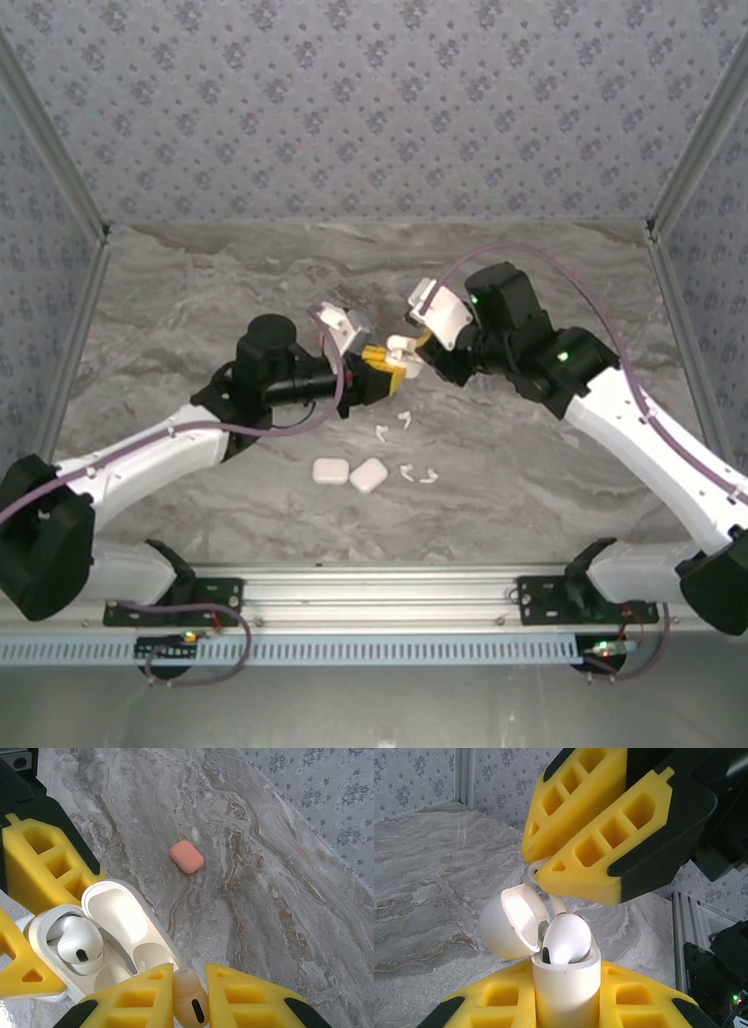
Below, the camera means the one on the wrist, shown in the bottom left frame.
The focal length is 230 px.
closer to camera (the spot at pixel (67, 955) vs the coral-pink closed case at (187, 856)): the spot at pixel (67, 955)
closer to camera (the spot at pixel (17, 979) vs the spot at pixel (257, 880)): the spot at pixel (17, 979)
closer to camera (the spot at pixel (13, 856) vs the spot at pixel (337, 855)): the spot at pixel (13, 856)
closer to camera (the spot at pixel (118, 814) vs the spot at pixel (236, 808)): the spot at pixel (118, 814)
Distance (the coral-pink closed case at (187, 856), the spot at pixel (337, 855)): 34.8 cm
